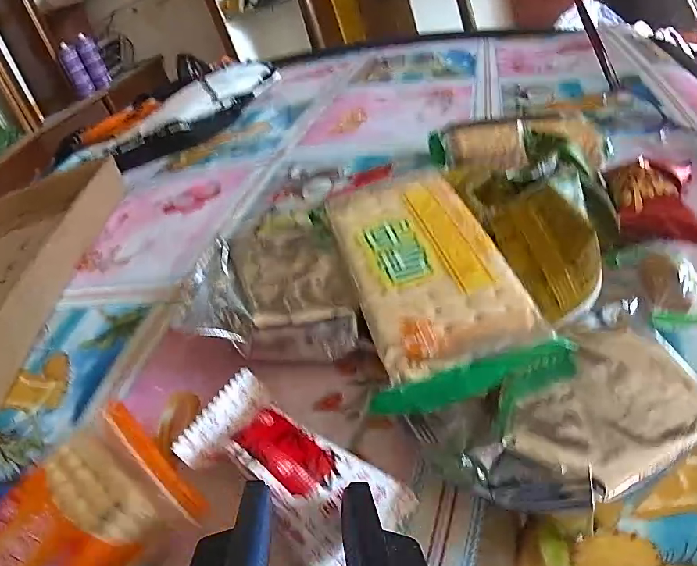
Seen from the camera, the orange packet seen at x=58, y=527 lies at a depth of 116 millimeters.
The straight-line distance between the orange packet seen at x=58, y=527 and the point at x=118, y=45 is 1917 millimeters.
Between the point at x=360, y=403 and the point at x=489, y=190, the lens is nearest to the point at x=360, y=403.
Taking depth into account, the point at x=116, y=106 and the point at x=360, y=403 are 1609 millimeters apart.
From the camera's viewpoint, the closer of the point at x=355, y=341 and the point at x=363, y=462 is the point at x=363, y=462.
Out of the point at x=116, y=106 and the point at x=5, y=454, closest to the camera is the point at x=5, y=454.
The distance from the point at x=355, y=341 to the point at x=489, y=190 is 100 millimeters.
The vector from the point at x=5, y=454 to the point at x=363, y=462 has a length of 179 millimeters.
